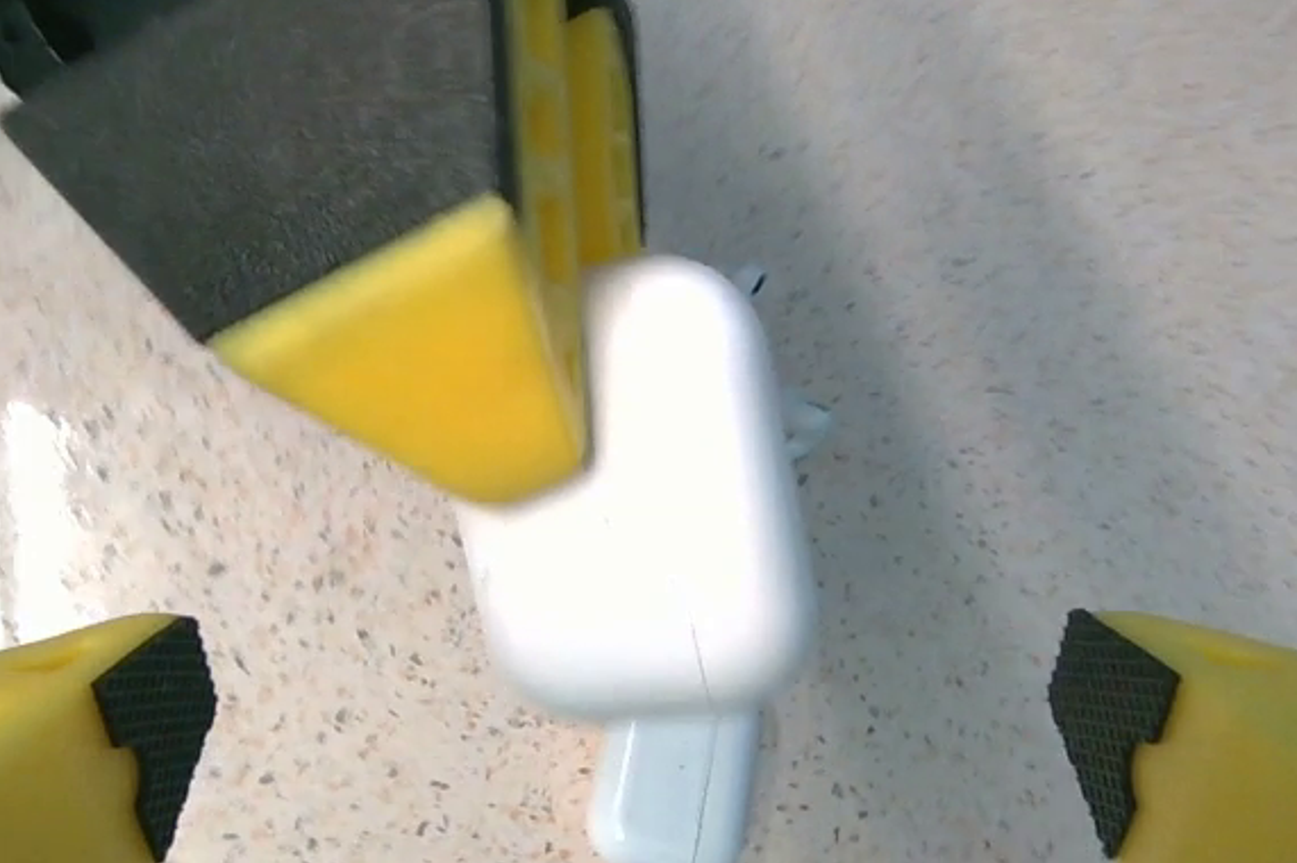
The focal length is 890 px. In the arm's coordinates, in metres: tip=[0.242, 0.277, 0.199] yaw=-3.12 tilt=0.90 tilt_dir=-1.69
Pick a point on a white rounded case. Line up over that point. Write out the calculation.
White rounded case: pixel (648, 548)
Spot straight below the gripper: (608, 669)
Offset right in the picture ≈ 0.003 m
Offset up in the picture ≈ 0.013 m
Picture right, in the arm's axes = (cos(yaw), sin(yaw)) = (cos(-3.12), sin(-3.12)) = (-1.000, -0.022)
Picture up, in the arm's axes = (-sin(yaw), cos(yaw)) = (0.022, -1.000)
Move = offset right × picture right + offset up × picture up = 0.003 × (-1.000, -0.022) + 0.013 × (0.022, -1.000) = (-0.003, -0.013) m
Target = tip + move = (0.242, 0.277) + (-0.003, -0.013) = (0.239, 0.264) m
Length of the move = √((-0.003)² + (-0.013)²) = 0.013 m
Already lined up (within 0.02 m)? 0.013 < 0.02, so yes
